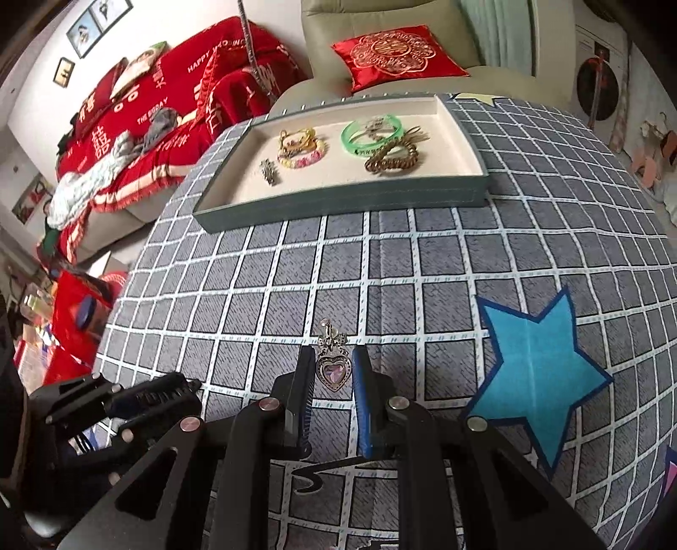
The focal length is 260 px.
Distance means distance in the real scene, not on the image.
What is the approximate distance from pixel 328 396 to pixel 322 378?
0.124 feet

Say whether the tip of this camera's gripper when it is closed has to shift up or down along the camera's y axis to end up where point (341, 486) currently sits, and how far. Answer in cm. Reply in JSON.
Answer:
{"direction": "down", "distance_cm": 8.2}

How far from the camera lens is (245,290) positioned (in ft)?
0.706

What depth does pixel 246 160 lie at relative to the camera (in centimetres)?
33.1

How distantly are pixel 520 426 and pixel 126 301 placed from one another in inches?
16.53

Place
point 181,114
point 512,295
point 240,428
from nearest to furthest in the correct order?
point 240,428 < point 512,295 < point 181,114

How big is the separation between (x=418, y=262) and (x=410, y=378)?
0.278ft

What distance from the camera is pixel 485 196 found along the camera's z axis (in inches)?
7.87

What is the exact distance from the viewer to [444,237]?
0.190 m

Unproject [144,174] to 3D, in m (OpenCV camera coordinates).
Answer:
(-0.897, -0.549, 0.920)

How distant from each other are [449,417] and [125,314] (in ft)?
1.170

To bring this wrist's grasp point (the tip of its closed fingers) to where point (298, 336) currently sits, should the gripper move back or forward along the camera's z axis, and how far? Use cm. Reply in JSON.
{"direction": "forward", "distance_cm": 5.2}

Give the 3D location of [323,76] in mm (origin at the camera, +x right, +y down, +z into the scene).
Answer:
(-34, -952, 878)

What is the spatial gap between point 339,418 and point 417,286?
103mm

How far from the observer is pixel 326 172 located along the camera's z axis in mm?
263

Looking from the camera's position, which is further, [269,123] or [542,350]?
[269,123]

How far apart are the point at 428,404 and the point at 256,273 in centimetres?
17.1

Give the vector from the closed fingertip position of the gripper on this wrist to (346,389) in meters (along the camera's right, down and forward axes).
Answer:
(0.008, 0.026, 0.025)

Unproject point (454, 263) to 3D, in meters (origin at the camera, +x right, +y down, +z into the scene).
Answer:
(0.091, -0.019, 0.177)

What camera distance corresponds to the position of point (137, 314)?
9.81 inches

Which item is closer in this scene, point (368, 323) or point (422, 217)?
point (368, 323)

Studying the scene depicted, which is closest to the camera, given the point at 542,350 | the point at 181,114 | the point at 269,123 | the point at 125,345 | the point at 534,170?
the point at 542,350

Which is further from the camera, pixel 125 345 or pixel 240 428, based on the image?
pixel 125 345

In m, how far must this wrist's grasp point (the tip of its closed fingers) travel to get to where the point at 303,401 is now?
0.050

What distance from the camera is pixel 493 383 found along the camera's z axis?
0.427 ft

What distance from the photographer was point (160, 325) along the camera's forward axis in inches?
8.90

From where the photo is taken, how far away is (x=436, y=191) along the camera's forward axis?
0.622 feet
